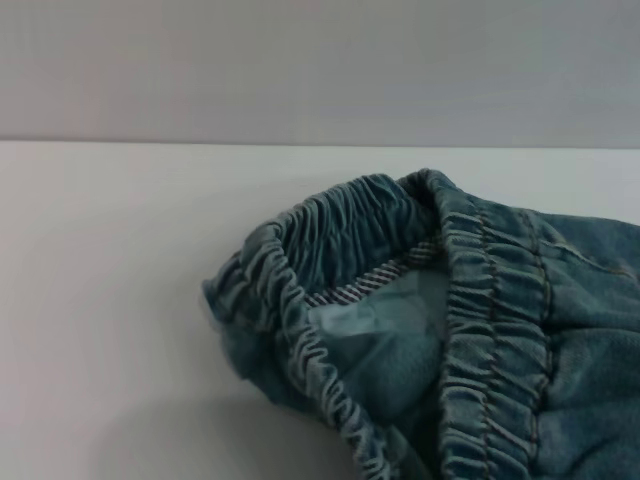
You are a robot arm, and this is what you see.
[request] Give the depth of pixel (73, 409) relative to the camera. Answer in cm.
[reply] 23.1 cm
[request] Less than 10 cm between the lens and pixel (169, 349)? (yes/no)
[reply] no
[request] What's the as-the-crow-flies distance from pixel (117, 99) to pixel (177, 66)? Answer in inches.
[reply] 1.4 in
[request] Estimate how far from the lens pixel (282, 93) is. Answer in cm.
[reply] 32.1 cm
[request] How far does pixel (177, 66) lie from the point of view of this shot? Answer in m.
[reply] 0.298 m
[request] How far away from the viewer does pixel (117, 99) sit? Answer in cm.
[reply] 30.7 cm
